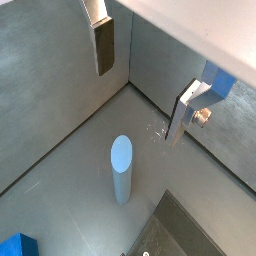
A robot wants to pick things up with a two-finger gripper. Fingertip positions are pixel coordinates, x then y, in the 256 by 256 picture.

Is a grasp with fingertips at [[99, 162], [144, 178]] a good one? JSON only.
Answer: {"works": true}

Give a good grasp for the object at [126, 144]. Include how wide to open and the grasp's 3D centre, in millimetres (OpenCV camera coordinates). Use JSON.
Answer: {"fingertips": [[105, 166], [138, 167]], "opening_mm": 49, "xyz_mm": [-4, 42, 232]}

